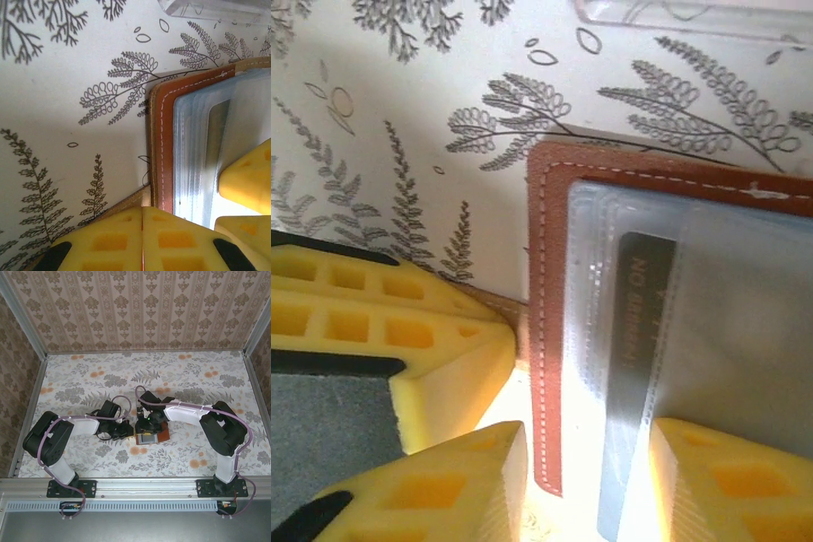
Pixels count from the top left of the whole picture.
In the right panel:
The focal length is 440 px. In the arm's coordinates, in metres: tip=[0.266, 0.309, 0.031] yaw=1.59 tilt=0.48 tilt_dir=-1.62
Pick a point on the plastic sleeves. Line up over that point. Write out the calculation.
Plastic sleeves: pixel (785, 339)
Where the gripper would land: (615, 401)
Error right in the picture ≈ 0.034 m
Error up in the picture ≈ 0.027 m
Picture right, in the arm's axes = (cos(yaw), sin(yaw)) = (cos(1.59), sin(1.59)) = (-0.019, 1.000)
Picture up, in the arm's axes = (-sin(yaw), cos(yaw)) = (-1.000, -0.019)
Move = error right × picture right + error up × picture up = 0.034 × (-0.019, 1.000) + 0.027 × (-1.000, -0.019) = (-0.028, 0.033) m
Target = tip + move = (0.266, 0.309) + (-0.028, 0.033) = (0.238, 0.342) m
Length of the move = √((-0.028)² + 0.033²) = 0.043 m
Lined up already (within 0.02 m)? 0.043 ≥ 0.02, so no
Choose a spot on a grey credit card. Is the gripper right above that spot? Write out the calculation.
Grey credit card: pixel (629, 339)
Where the gripper would land: (615, 401)
Error right in the picture ≈ 0.003 m
Error up in the picture ≈ 0.018 m
Picture right, in the arm's axes = (cos(yaw), sin(yaw)) = (cos(1.59), sin(1.59)) = (-0.019, 1.000)
Picture up, in the arm's axes = (-sin(yaw), cos(yaw)) = (-1.000, -0.019)
Move = error right × picture right + error up × picture up = 0.003 × (-0.019, 1.000) + 0.018 × (-1.000, -0.019) = (-0.018, 0.003) m
Target = tip + move = (0.266, 0.309) + (-0.018, 0.003) = (0.248, 0.312) m
Length of the move = √((-0.018)² + 0.003²) = 0.018 m
Lined up (within 0.02 m)? 0.018 < 0.02, so yes
